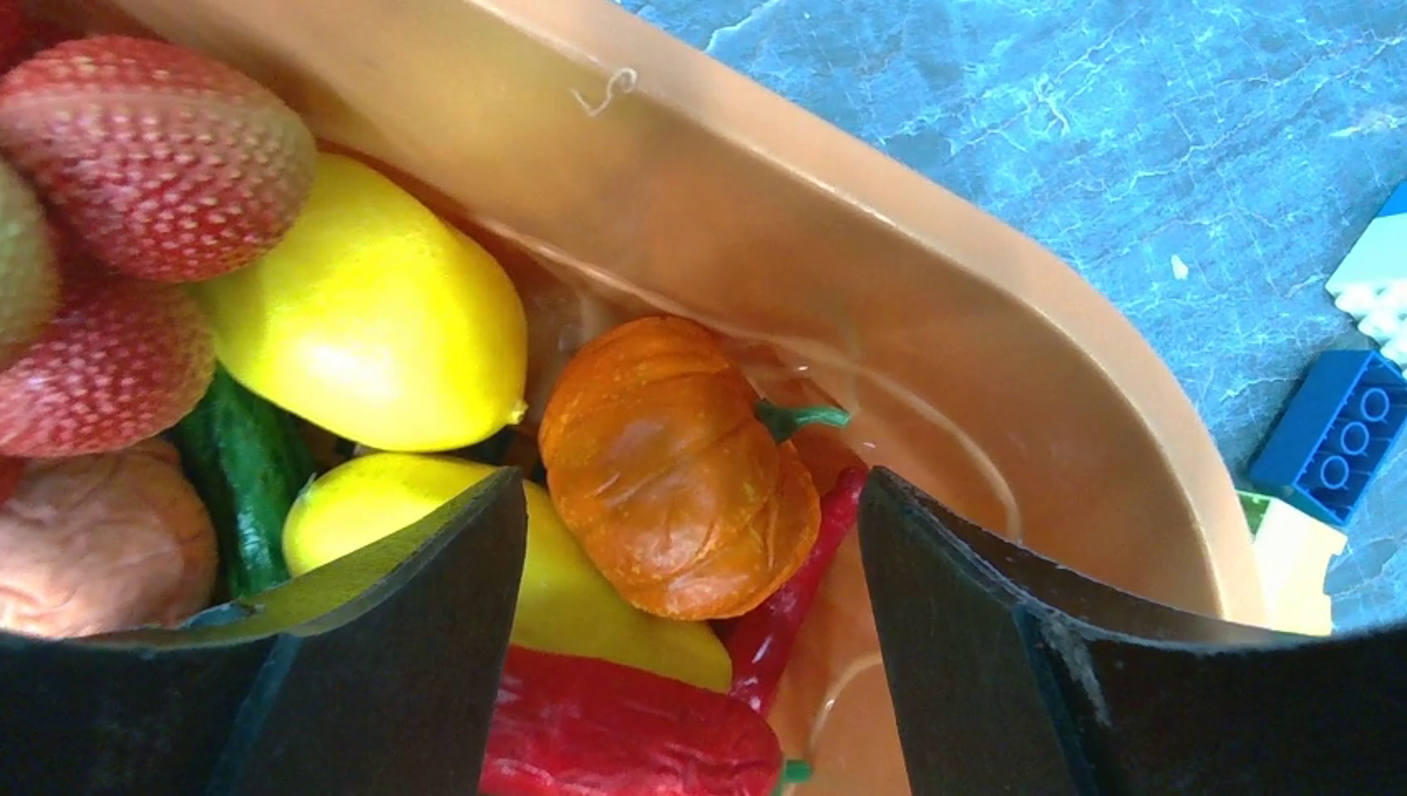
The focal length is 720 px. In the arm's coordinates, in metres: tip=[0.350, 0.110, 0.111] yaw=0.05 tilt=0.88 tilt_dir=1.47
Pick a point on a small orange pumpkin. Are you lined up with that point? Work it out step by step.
Small orange pumpkin: at (681, 488)
Spot straight below the gripper: (690, 479)
Error right in the image ≈ -0.002 m
Error up in the image ≈ -0.002 m
Image right, in the arm's axes = (cos(yaw), sin(yaw)) = (cos(0.05), sin(0.05)) = (0.999, 0.050)
Image up, in the arm's axes = (-sin(yaw), cos(yaw)) = (-0.050, 0.999)
Move = error right × image right + error up × image up = -0.002 × (0.999, 0.050) + (-0.002) × (-0.050, 0.999) = (-0.002, -0.002) m
Goal = tip + move = (0.350, 0.110) + (-0.002, -0.002) = (0.348, 0.108) m
Distance to move = √((-0.002)² + (-0.002)²) = 0.003 m
Lined up (within 0.02 m)? 0.003 < 0.02, so yes
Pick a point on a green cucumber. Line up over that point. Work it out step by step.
Green cucumber: at (246, 456)
Spot straight below the gripper: (690, 479)
Error right in the image ≈ -0.104 m
Error up in the image ≈ 0.002 m
Image right, in the arm's axes = (cos(yaw), sin(yaw)) = (cos(0.05), sin(0.05)) = (0.999, 0.050)
Image up, in the arm's axes = (-sin(yaw), cos(yaw)) = (-0.050, 0.999)
Move = error right × image right + error up × image up = -0.104 × (0.999, 0.050) + 0.002 × (-0.050, 0.999) = (-0.104, -0.003) m
Goal = tip + move = (0.350, 0.110) + (-0.104, -0.003) = (0.246, 0.107) m
Distance to move = √((-0.104)² + (-0.003)²) = 0.104 m
Lined up before the move (within 0.02 m)? 0.104 ≥ 0.02, so no
